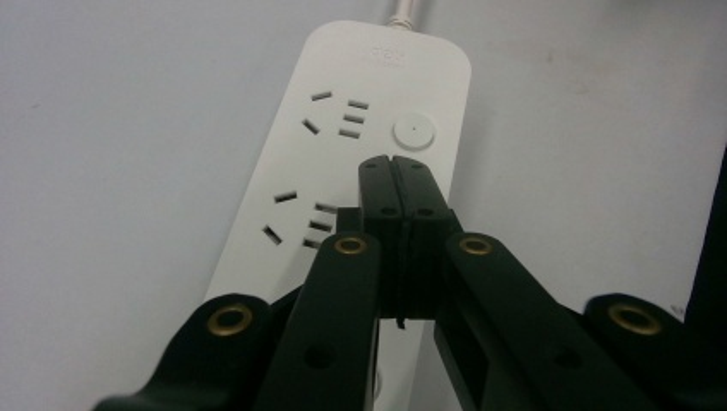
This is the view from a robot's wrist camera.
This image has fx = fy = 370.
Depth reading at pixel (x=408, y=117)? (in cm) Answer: 13.6 cm
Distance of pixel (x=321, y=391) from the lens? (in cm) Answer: 4.6 cm
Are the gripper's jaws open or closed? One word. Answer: Closed
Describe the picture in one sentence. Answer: A black robotic gripper is positioned over a white power strip lying on a pale surface.
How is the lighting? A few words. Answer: Dim and rather flat.
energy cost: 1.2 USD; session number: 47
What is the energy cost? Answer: The energy cost is 1.2 USD.
